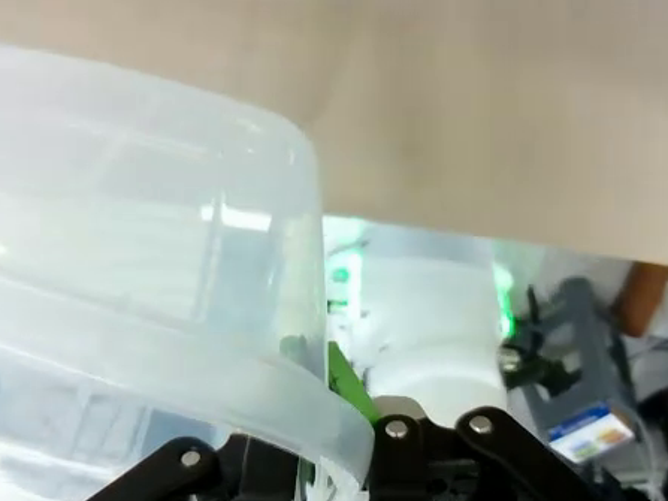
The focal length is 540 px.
Distance of point (387,263) from the lens, in millimeters? Leave out the unit. 461
State how much farther from the camera point (583,302) is than point (154,68). Use millimeters. Leave out the unit. 1313
Need depth of point (562,132) from the camera. Use millimeters. Leave out the unit. 283
Depth check: is point (535,207) in front of point (592,417) from the camera's point of view? True or false? True
